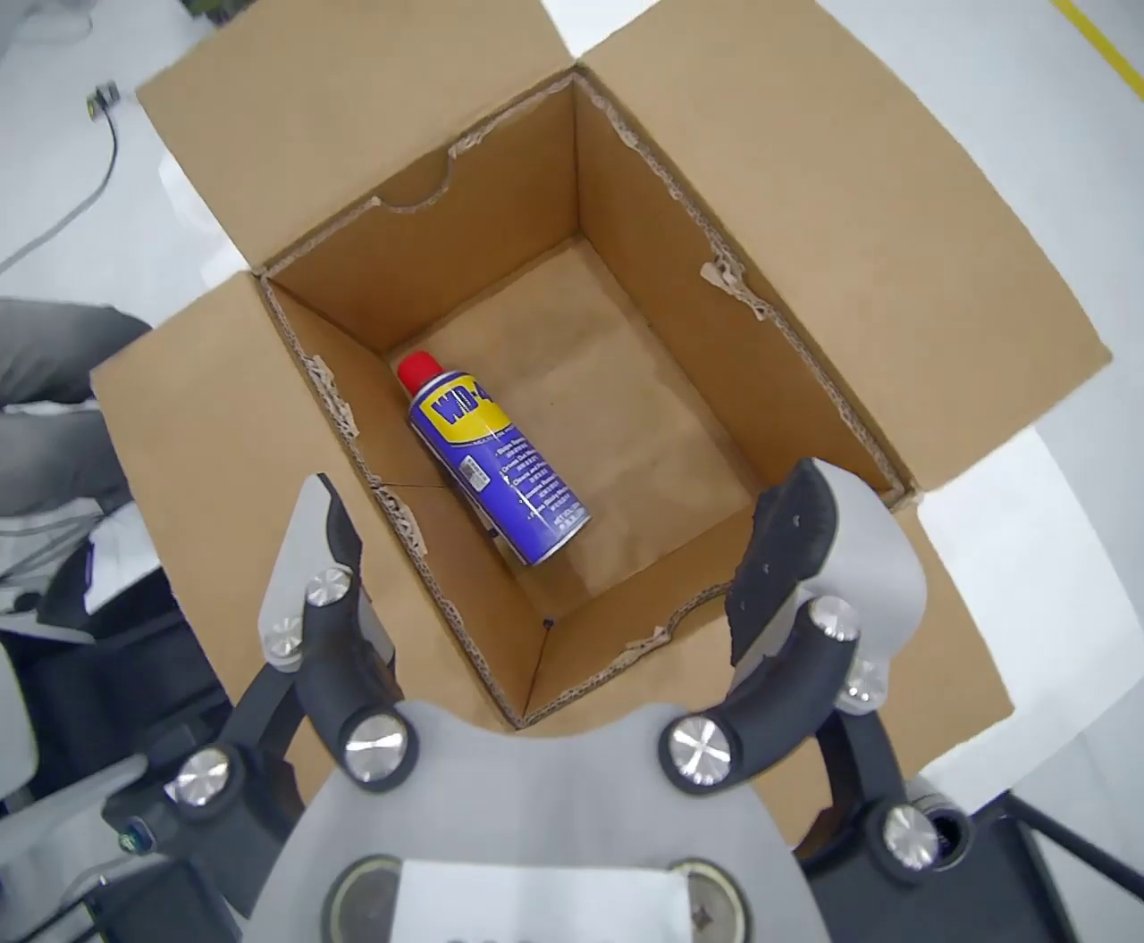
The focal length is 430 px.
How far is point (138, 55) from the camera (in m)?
1.22
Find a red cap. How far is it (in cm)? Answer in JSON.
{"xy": [418, 368], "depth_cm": 34.2}
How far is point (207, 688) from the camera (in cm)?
64.8
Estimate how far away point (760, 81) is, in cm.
21.2
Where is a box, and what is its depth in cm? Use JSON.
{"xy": [709, 254], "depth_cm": 23.2}
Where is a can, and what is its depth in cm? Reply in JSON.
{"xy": [502, 472], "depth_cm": 31.0}
